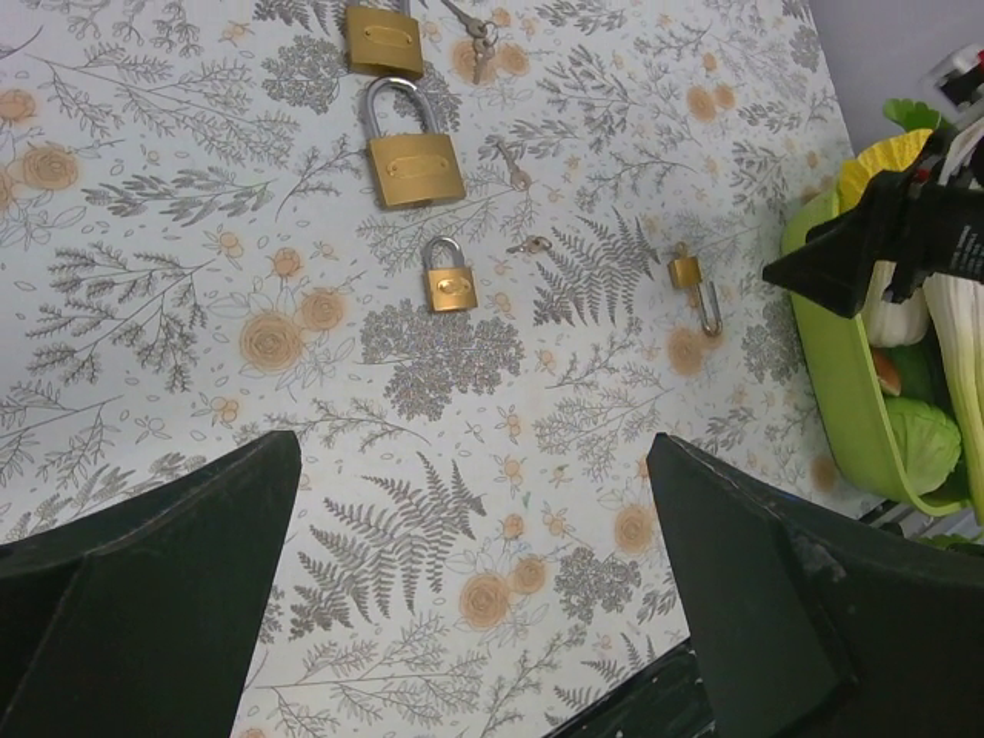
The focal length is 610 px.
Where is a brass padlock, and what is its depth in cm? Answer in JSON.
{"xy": [449, 285], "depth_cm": 44.7}
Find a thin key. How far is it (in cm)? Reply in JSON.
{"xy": [477, 26], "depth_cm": 50.0}
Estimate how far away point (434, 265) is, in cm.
45.5
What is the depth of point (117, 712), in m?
0.078
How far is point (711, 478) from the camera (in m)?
0.112
